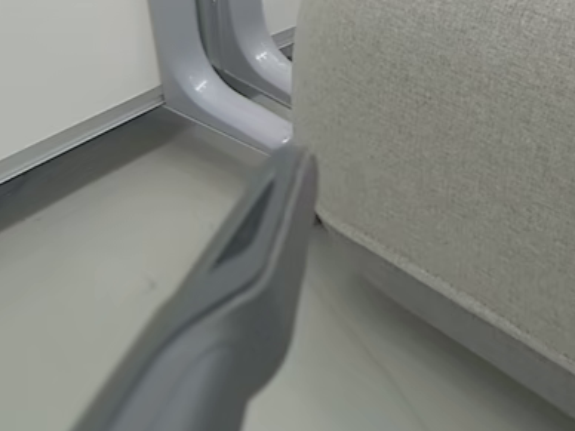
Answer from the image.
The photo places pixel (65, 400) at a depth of 56 cm.
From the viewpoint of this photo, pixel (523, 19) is 31 cm away.
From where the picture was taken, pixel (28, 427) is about 55 cm away.
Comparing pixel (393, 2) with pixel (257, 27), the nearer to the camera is pixel (393, 2).
